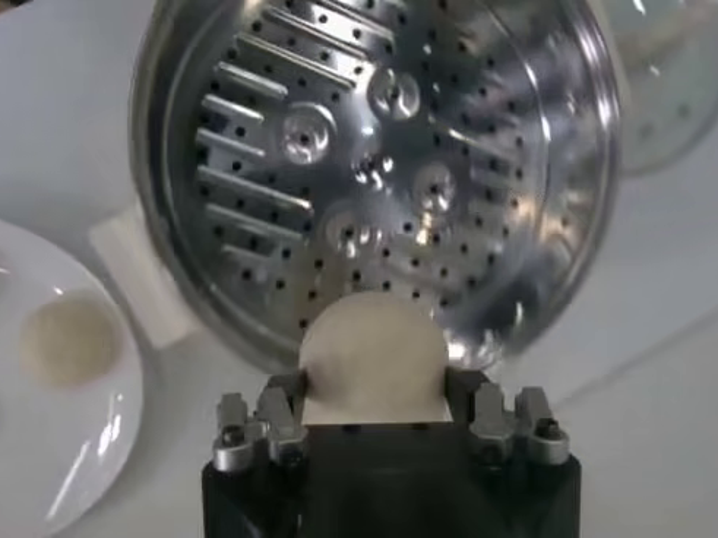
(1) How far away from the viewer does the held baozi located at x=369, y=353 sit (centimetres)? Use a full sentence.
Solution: The distance between the camera and the held baozi located at x=369, y=353 comes out to 22.8 centimeters.
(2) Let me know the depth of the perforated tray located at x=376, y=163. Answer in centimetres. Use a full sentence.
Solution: The distance from the camera to the perforated tray located at x=376, y=163 is 34.8 centimeters.
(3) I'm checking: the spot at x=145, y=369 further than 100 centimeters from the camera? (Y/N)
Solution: N
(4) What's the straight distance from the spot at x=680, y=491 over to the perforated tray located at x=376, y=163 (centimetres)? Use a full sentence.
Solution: distance from the spot at x=680, y=491 to the perforated tray located at x=376, y=163 is roughly 64.4 centimeters
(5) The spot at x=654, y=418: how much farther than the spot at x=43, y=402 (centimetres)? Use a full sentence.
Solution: Along the optical axis, the spot at x=654, y=418 is offset behind the spot at x=43, y=402 by 16.5 centimeters.
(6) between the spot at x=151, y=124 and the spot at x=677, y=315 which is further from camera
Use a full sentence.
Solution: For the spot at x=151, y=124 versus the spot at x=677, y=315, the deeper object is the spot at x=677, y=315.
